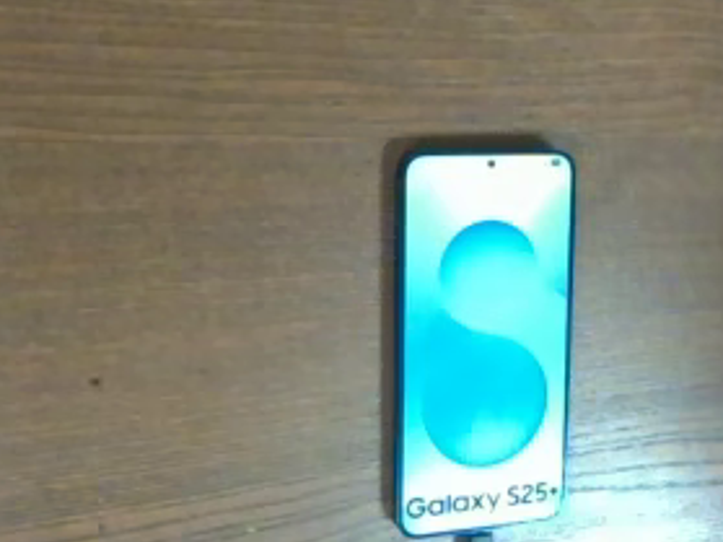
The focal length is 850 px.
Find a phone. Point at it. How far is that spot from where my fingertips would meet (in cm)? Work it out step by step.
Where the fingertips would meet: pixel (340, 494), depth ~ 9.5 cm
Phone: pixel (488, 203), depth ~ 33.7 cm
Forward = object depth - fingertip depth = 33.7 - 9.5 = 24.2 cm
Right of the fingertips ~ 5.7 cm
Down from the fingertips ~ -3.1 cm
Straight-line distance = sqrt(forward**2 + right**2 + down**2) = sqrt(24.2**2 + 5.7**2 + (-3.1)**2) = 25.1 cm
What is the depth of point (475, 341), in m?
0.341
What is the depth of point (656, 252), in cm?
37.3
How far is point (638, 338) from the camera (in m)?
0.374
